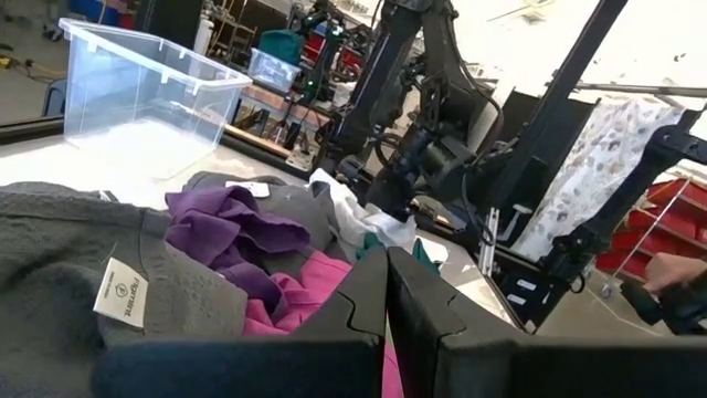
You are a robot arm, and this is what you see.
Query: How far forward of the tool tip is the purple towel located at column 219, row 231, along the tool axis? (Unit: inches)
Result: Estimated 7.3 in.
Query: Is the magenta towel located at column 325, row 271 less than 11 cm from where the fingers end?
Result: no
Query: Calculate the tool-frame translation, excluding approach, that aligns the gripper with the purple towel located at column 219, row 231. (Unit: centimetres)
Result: To center the purple towel located at column 219, row 231 on the tool axis, the gripper moves 13.0 cm to the left and 7.5 cm down.
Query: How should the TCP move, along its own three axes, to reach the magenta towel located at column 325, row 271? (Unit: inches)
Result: Move 1.6 in to the left, 5.1 in down and 8.4 in forward.
